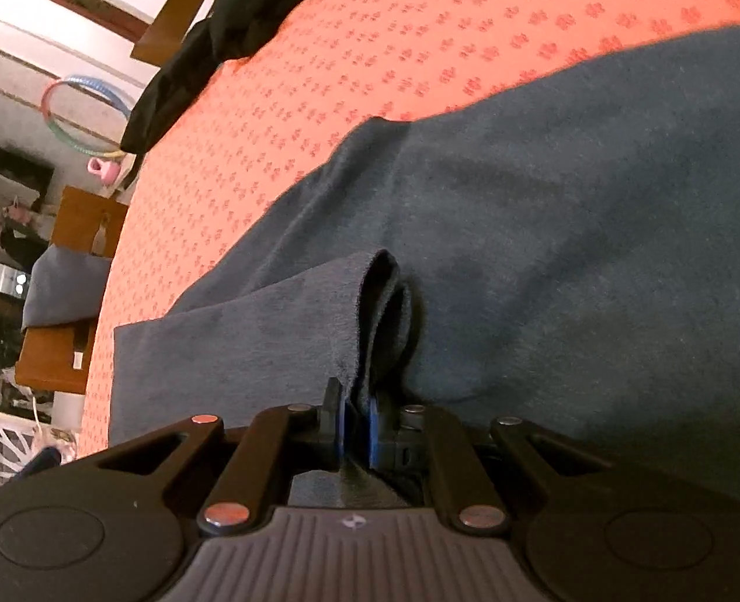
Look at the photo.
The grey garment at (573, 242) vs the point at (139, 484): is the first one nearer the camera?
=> no
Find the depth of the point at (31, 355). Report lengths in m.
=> About 0.576 m.
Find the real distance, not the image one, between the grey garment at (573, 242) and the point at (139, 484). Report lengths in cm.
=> I'd say 14.0 cm.
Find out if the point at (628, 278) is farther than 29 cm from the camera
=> no
